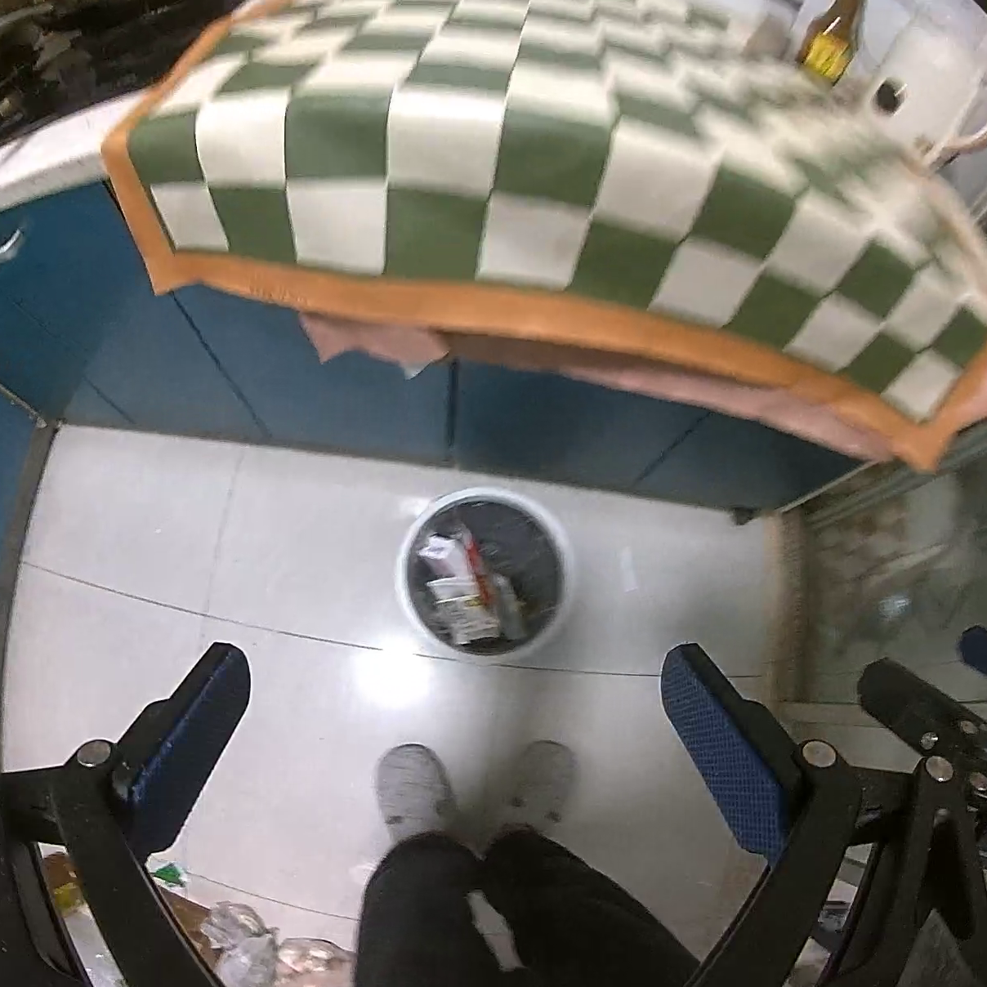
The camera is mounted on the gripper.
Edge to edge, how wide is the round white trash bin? About 22.9 cm
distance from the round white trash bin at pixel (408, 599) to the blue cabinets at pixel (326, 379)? About 30.8 cm
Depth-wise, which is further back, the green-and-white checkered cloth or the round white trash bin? The round white trash bin
